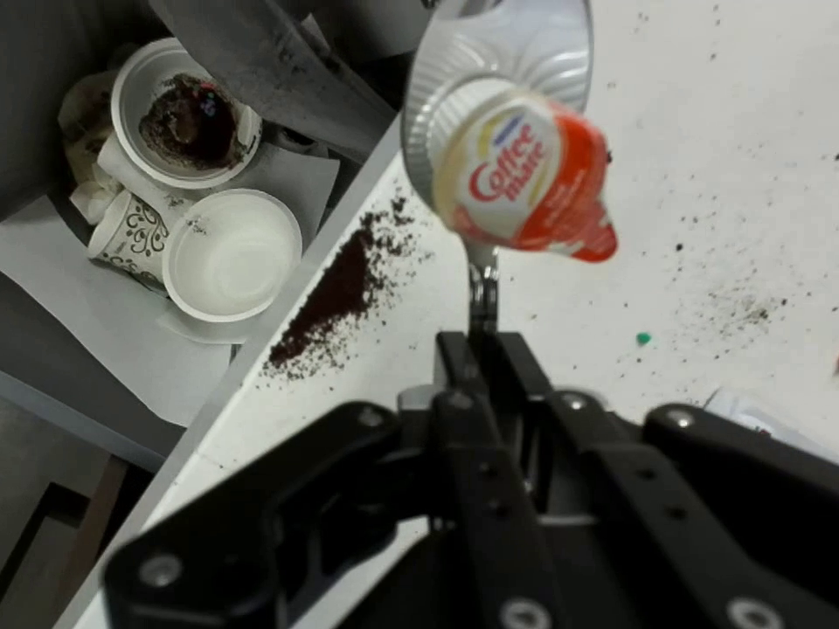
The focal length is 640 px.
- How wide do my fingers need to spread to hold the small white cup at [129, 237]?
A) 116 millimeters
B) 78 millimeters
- B
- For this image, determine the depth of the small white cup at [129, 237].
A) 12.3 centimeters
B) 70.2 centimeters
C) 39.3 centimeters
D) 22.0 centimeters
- B
